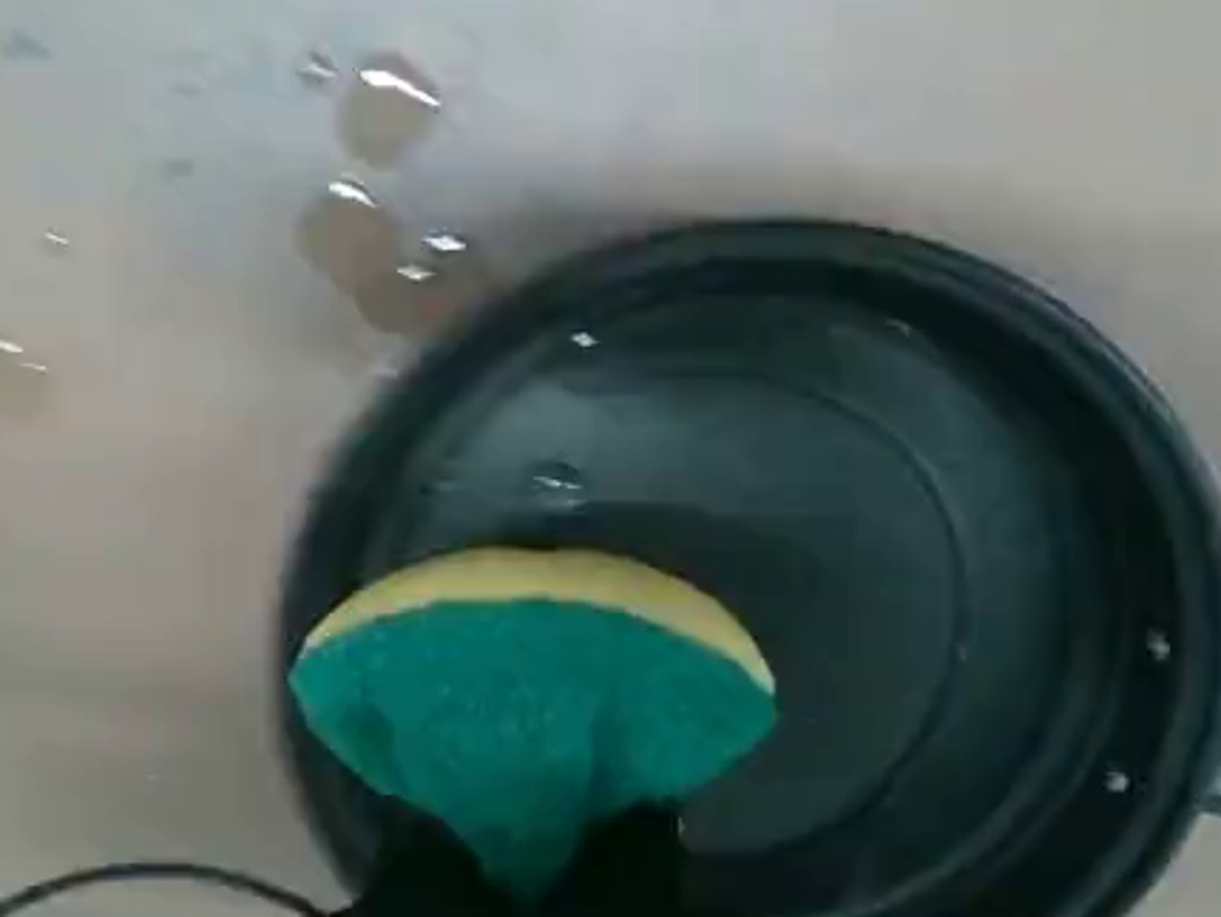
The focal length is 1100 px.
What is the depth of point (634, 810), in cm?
13.3
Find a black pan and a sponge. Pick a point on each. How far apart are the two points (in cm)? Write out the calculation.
Black pan: pixel (844, 427), depth: about 19.7 cm
Sponge: pixel (518, 691), depth: about 13.0 cm
Difference in the image plane: about 6.3 cm
Depth difference = 19.7 - 13.0 = 6.7 cm
Distance = sqrt(difference in the image plane^2 + depth difference^2) = sqrt(6.3^2 + 6.7^2) = 9.2 cm
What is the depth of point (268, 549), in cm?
21.2
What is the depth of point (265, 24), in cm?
18.1
